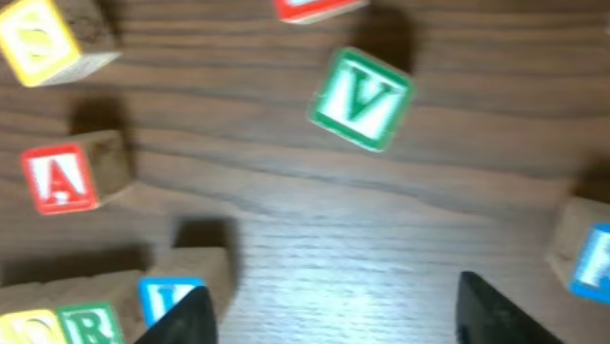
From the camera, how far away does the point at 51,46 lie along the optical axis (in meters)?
0.182

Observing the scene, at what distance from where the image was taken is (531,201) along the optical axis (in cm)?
19.4

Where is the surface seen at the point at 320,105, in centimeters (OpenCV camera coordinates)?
(0.6, -2.5, 16.9)

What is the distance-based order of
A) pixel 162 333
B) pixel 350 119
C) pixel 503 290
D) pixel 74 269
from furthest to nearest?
pixel 74 269 > pixel 503 290 > pixel 350 119 > pixel 162 333

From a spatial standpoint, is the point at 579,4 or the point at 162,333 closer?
the point at 162,333

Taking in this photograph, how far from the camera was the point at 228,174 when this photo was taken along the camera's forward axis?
21.7cm

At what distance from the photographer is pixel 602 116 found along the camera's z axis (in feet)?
0.588

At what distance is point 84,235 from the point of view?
0.792ft

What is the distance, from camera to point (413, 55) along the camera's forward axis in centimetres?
18.6

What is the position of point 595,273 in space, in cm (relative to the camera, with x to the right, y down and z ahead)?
(10.8, 3.8, 16.7)

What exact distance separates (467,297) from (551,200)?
130mm

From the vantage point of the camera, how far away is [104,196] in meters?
0.204

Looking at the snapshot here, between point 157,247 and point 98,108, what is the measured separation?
74mm

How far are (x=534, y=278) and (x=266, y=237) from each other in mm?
123

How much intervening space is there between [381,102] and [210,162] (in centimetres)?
9.1

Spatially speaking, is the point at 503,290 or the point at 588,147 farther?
the point at 503,290

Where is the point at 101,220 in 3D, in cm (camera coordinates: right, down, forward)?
(-10.3, 2.4, 23.7)

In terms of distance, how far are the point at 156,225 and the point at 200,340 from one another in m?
0.154

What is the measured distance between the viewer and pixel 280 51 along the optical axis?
0.643 ft

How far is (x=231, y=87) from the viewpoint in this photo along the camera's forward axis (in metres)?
0.205

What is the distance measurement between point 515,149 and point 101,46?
181 millimetres

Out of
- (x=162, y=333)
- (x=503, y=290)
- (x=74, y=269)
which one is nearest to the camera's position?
(x=162, y=333)

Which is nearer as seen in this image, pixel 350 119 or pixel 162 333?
pixel 162 333
